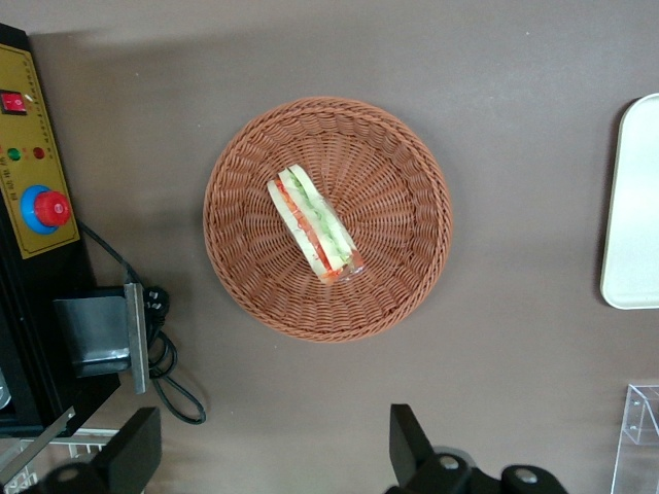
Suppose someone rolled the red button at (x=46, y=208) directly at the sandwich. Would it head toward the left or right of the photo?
Right.
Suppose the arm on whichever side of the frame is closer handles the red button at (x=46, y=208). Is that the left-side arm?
Yes.
